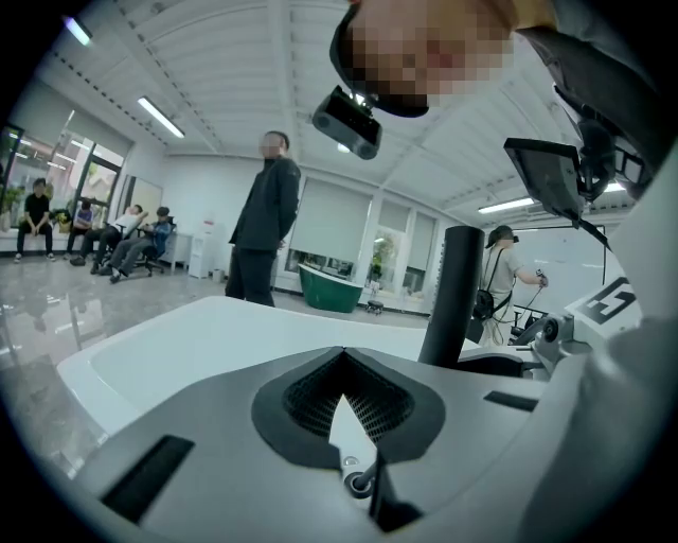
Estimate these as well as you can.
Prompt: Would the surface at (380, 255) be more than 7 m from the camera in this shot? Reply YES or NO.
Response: NO

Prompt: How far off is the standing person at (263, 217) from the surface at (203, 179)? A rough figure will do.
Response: roughly 3.5 m

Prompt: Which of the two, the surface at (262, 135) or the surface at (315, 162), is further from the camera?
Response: the surface at (315, 162)

